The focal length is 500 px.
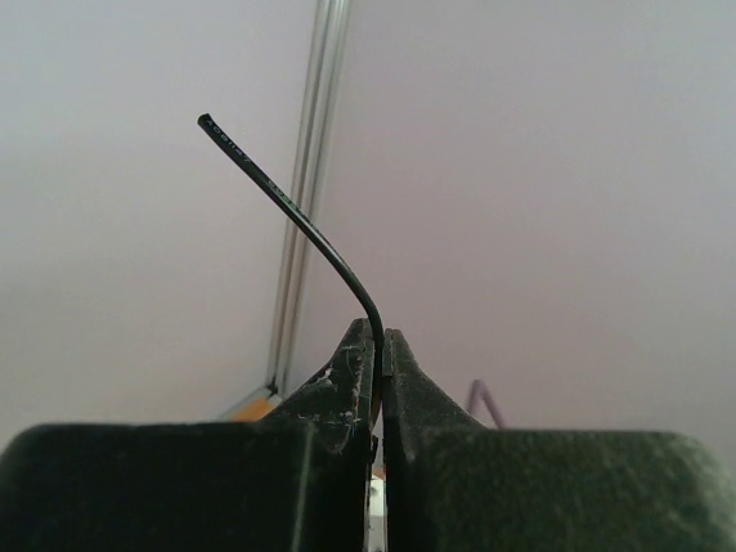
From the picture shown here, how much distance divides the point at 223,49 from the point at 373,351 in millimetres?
570

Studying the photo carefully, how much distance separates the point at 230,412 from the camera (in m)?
0.89

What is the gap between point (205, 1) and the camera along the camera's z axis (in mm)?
536

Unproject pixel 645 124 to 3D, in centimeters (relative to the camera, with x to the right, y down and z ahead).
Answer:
(32.0, -17.5, 56.7)

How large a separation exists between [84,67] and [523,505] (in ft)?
1.78

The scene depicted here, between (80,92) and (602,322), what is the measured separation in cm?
64.6

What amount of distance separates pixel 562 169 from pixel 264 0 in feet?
1.39

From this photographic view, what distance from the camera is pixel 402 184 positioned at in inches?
29.33

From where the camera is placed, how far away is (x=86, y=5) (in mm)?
438

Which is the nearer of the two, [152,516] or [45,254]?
[152,516]

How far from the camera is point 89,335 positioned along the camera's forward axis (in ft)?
1.91

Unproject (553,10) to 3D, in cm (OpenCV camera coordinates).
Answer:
(22.0, -31.4, 58.2)

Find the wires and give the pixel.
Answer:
(281,193)

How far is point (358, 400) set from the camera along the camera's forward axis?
89mm

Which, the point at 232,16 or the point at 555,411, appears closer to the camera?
the point at 232,16

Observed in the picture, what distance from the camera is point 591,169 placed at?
609mm

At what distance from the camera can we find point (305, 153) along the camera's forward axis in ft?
2.58

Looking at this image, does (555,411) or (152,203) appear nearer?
(152,203)
